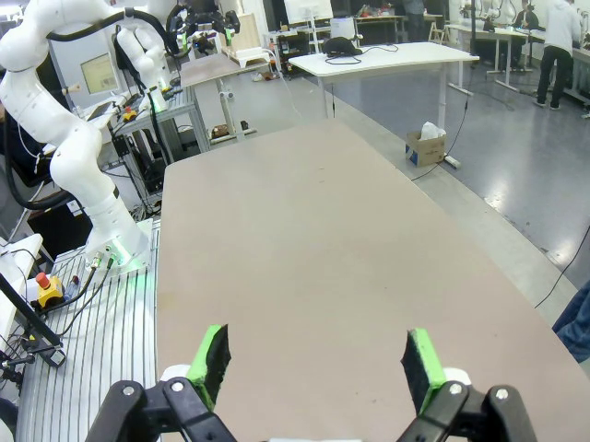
pixel 294,130 depth (from camera): 1.09 m.
pixel 94,204 distance from lens: 0.79 m.
pixel 477,137 distance to camera: 2.84 m.
pixel 484,151 distance from lens: 2.63 m.
camera-to-pixel 565,283 distance: 1.44 m.
camera depth of pixel 442,244: 0.59 m.
